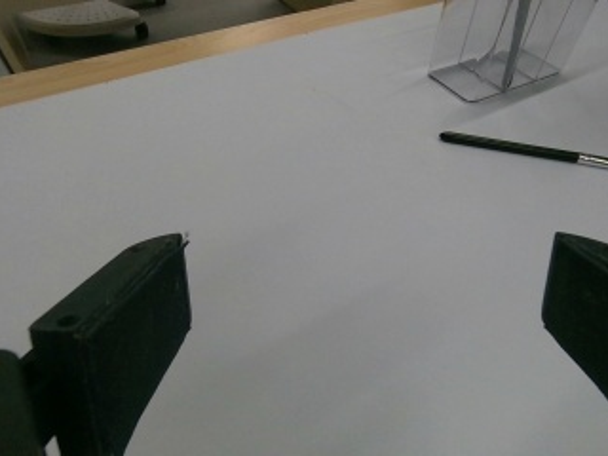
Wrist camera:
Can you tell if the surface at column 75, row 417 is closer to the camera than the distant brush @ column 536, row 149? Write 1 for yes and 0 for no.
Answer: 1
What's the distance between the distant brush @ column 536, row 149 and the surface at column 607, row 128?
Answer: Best guess: 8.4 cm.
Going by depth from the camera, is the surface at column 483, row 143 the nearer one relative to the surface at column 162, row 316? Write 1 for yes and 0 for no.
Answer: 0
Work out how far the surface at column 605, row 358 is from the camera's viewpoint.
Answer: 7.6 cm from the camera.
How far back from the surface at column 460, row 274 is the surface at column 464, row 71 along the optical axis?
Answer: By about 11.2 cm.
